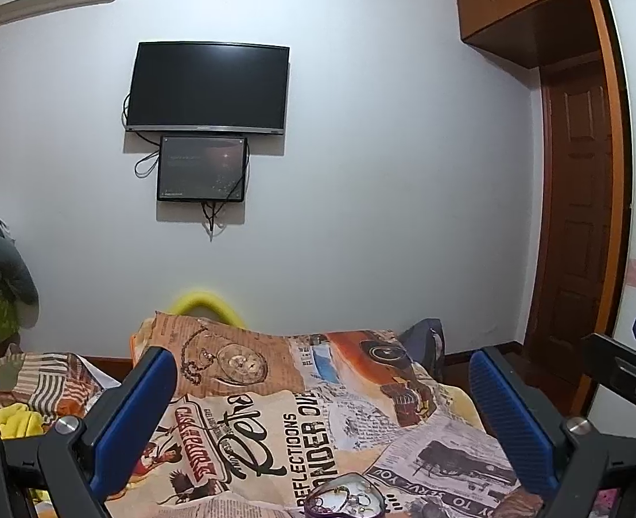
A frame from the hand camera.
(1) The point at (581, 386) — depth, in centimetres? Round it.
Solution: approximately 106 cm
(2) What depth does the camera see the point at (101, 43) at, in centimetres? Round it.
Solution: approximately 125 cm
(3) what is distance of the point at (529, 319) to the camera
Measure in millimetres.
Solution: approximately 2087 mm
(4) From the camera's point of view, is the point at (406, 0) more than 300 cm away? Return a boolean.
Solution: false
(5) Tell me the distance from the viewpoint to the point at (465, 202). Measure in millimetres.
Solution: approximately 1900 mm
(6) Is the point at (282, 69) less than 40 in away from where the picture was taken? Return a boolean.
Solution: false
